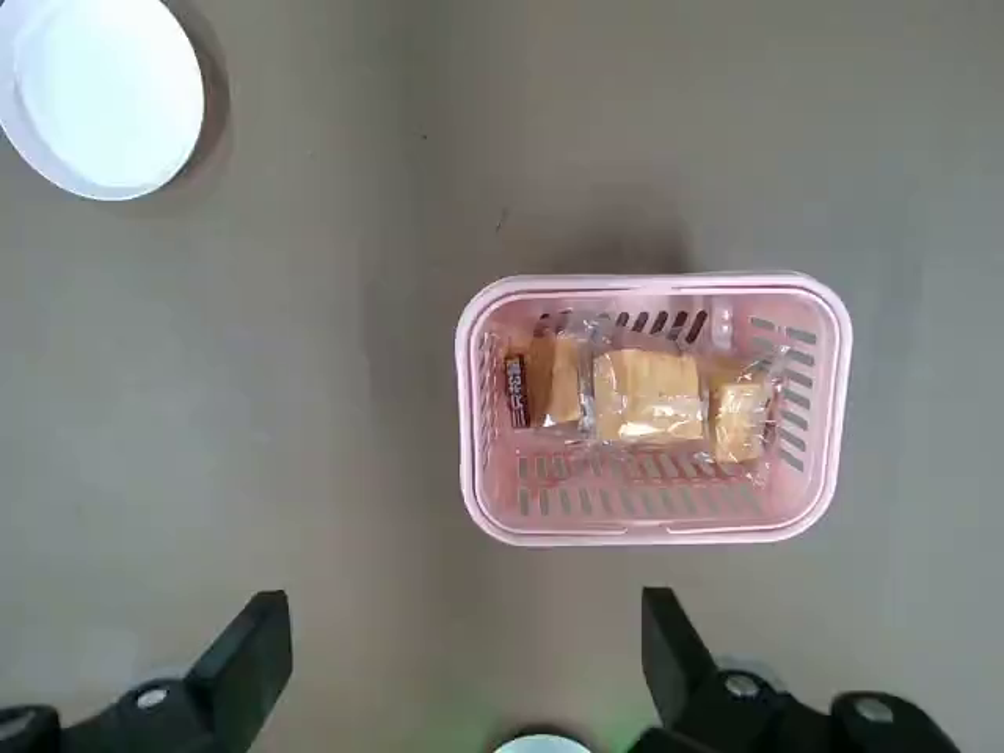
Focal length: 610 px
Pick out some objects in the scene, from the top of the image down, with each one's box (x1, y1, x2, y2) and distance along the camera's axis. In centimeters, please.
white round object: [0, 0, 204, 201]; 52.9 cm
pink plastic basket: [455, 273, 852, 546]; 51.4 cm
wrapped bread: [524, 333, 580, 428]; 50.0 cm
wrapped bread: [593, 348, 708, 444]; 46.1 cm
wrapped bread: [711, 362, 773, 463]; 47.8 cm

